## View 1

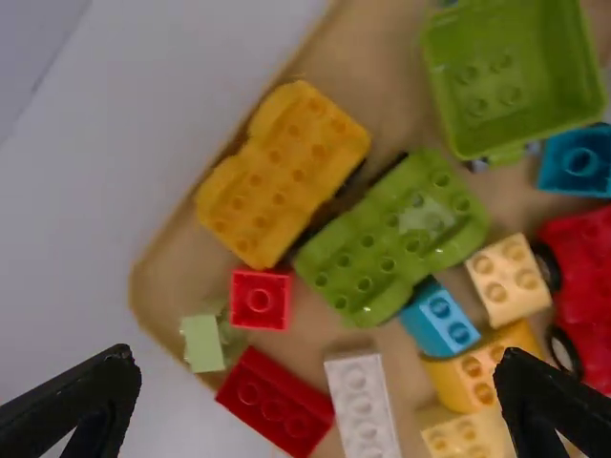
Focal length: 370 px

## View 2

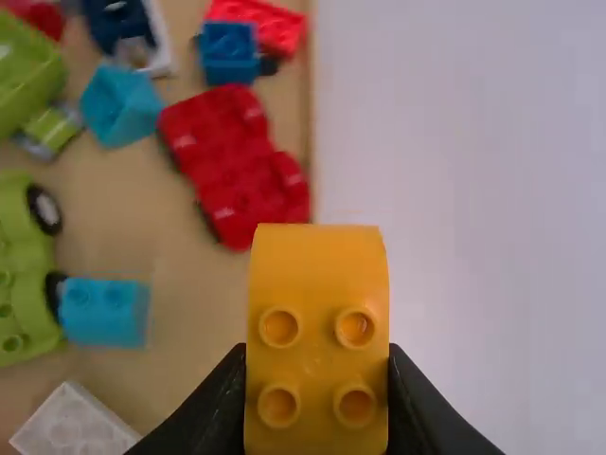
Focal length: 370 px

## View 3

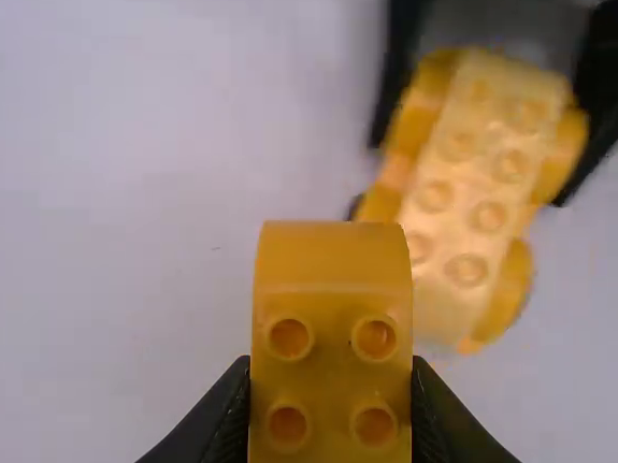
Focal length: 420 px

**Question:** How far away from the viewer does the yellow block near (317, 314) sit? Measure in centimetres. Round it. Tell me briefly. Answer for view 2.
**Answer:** About 8 cm from the camera.

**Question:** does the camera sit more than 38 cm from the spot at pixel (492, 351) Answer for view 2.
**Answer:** no

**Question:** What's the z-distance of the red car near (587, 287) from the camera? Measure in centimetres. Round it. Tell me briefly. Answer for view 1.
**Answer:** 18 cm or so.

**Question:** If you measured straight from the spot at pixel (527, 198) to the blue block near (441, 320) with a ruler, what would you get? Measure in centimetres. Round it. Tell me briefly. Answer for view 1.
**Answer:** Around 8 cm, point to point.

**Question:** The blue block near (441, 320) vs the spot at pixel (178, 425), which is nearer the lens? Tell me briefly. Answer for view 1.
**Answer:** Closer: the blue block near (441, 320)

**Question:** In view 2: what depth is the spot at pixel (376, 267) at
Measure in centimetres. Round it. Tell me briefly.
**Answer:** Maybe 9 cm.

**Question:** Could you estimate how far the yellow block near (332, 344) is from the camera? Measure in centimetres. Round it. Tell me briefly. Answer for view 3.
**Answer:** Roughly 8 cm from the viewpoint.

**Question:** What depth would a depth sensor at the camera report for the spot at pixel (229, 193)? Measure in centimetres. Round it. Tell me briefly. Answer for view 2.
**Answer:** Roughly 20 cm.

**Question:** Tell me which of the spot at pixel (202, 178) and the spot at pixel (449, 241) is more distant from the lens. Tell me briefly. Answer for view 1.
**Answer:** My answer is the spot at pixel (202, 178).

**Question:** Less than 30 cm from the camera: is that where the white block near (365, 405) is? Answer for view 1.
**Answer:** yes

